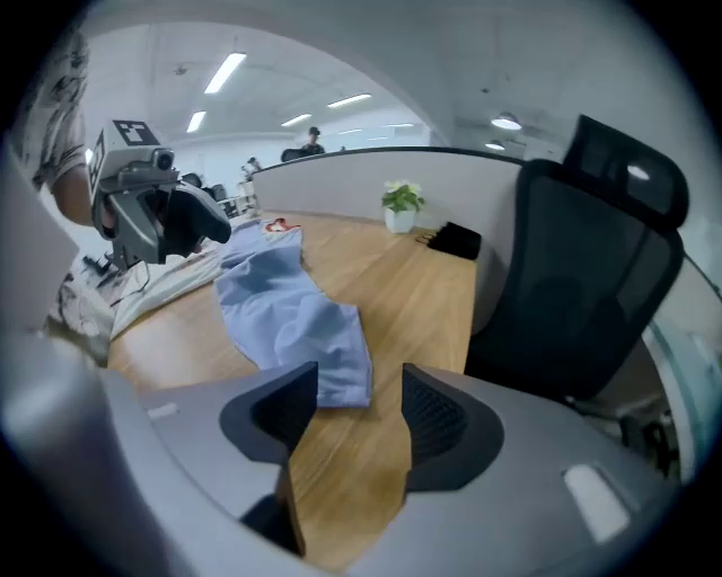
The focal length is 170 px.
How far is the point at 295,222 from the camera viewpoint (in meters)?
0.633

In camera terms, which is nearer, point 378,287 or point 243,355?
point 243,355

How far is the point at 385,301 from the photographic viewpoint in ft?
0.796

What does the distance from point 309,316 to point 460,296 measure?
223mm

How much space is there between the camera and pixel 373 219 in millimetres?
618

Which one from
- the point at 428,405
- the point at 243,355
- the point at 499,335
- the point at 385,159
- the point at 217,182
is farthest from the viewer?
the point at 217,182

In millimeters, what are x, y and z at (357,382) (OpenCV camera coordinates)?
(-4, 92, 143)

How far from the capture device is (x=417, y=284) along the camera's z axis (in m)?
0.275

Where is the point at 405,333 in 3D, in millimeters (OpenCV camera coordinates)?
(53, 61, 195)

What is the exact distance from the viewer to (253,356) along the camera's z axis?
16.3 cm

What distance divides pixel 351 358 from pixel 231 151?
6.664 m

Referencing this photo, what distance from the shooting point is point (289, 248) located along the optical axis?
0.327 m

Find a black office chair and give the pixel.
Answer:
(586, 271)

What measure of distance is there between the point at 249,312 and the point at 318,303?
0.106 meters

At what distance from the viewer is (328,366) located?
0.154 m

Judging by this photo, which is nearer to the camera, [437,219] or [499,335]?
[499,335]

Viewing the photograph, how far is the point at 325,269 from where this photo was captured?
12.61 inches

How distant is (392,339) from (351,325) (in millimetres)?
51
